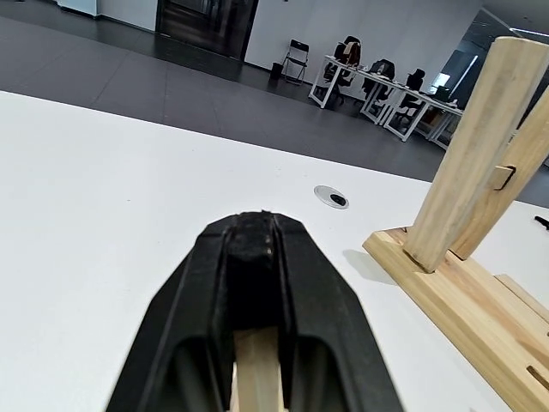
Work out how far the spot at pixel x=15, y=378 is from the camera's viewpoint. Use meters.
0.131 m
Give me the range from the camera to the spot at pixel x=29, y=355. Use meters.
0.141 m
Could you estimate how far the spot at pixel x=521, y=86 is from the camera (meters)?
0.196 m
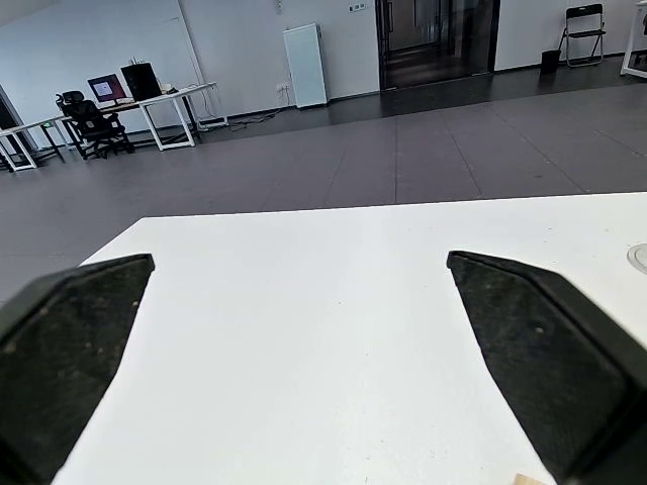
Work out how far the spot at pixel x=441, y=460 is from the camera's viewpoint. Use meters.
0.183 m
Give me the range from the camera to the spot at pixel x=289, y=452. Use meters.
0.204 m
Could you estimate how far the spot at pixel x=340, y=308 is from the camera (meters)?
0.312 m
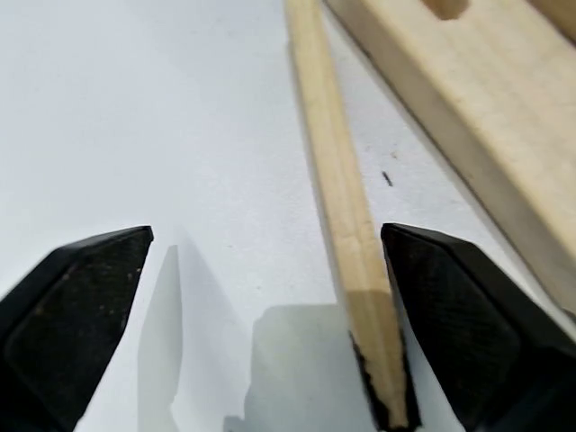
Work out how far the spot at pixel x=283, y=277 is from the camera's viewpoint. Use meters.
0.103 m
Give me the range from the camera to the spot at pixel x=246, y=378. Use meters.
0.096 m
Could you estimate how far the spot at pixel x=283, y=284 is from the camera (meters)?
0.102 m
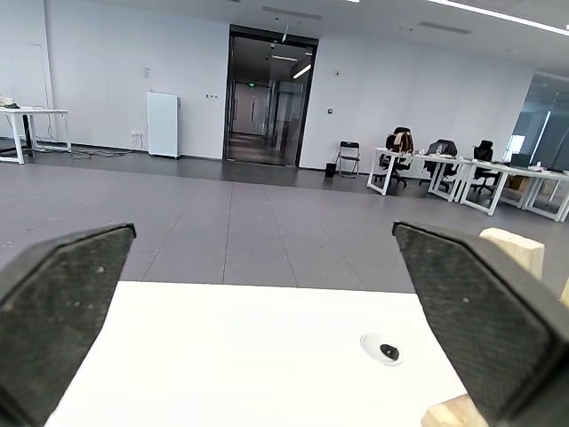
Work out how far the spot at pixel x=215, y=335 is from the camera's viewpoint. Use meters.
0.387 m
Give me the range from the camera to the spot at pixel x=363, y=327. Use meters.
0.446 m
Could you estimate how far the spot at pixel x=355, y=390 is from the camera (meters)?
0.337 m
